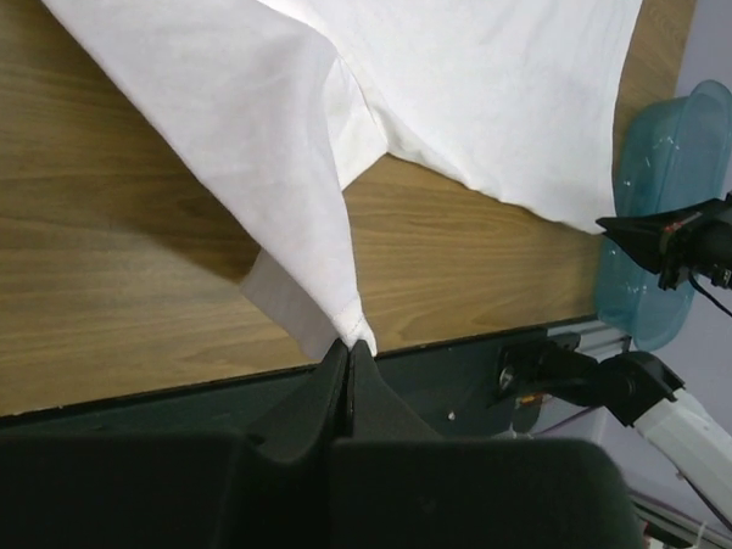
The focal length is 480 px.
closest to lens, the spot at 182,371 or the spot at 681,65:
spot at 182,371
far object the spot at 646,279 vs the spot at 246,397:
spot at 646,279
closer one (the spot at 409,116, the spot at 495,211):
spot at 409,116
the spot at 615,432 depth estimate (millimeters):
820
spatial distance the spot at 646,279 to the spot at 182,371 (millimeters):
622
